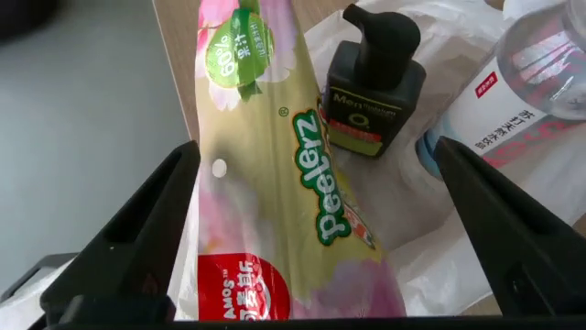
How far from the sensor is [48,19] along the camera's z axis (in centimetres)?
121.4

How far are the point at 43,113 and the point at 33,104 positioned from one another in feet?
0.205

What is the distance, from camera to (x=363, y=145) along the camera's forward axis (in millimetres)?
219

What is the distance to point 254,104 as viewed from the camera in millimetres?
121

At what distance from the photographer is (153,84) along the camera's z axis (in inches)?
41.79

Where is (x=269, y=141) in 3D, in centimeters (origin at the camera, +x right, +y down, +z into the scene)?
(-0.8, -0.8, 11.7)

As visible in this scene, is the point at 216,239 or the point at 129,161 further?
the point at 129,161

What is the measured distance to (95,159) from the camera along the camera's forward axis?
0.995 metres

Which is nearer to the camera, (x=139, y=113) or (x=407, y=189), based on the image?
(x=407, y=189)

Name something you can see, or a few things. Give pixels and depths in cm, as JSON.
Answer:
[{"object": "pump bottle", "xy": [376, 87], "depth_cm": 16.0}]

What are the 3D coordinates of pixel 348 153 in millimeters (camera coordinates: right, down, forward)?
(48, -7, 242)

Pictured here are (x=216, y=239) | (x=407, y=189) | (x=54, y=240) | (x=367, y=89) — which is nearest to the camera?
(x=216, y=239)

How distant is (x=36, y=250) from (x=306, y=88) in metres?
1.161

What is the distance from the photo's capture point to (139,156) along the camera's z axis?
983 millimetres

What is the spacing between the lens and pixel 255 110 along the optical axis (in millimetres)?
121

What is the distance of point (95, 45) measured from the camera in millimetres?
1149

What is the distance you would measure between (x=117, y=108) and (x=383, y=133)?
43.24 inches

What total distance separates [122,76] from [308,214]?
3.950 feet
